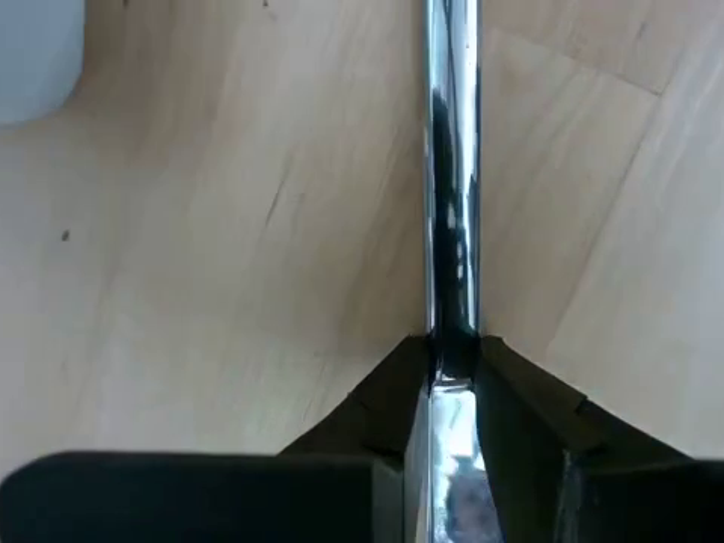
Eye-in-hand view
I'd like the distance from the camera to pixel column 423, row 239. 9.2 cm
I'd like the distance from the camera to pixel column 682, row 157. 9.0 cm
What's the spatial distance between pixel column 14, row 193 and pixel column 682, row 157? 12.4 cm
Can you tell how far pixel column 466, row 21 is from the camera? 8.4 cm
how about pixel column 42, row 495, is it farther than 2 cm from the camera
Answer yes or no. yes
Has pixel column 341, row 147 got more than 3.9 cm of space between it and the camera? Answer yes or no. yes
